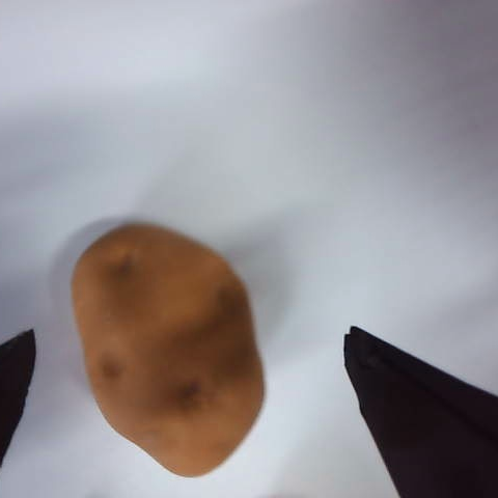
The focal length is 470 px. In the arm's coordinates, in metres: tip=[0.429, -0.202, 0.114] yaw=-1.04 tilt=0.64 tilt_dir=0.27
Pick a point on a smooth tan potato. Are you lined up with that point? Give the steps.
Smooth tan potato: pixel (164, 348)
Spot straight below the gripper: (177, 349)
Gap right in the image ≈ -0.004 m
Gap up in the image ≈ 0.001 m
Image right, in the arm's axes = (cos(yaw), sin(yaw)) = (cos(-1.04), sin(-1.04)) = (0.506, -0.862)
Image up, in the arm's axes = (-sin(yaw), cos(yaw)) = (0.862, 0.506)
Move = gap right * image right + gap up * image up = -0.004 * (0.506, -0.862) + 0.001 * (0.862, 0.506) = (-0.001, 0.004) m
Target = tip + move = (0.429, -0.202) + (-0.001, 0.004) = (0.428, -0.198) m
Length of the move = sqrt((-0.001)^2 + 0.004^2) = 0.004 m
Lined up (within 0.02 m)? 0.004 < 0.02, so yes
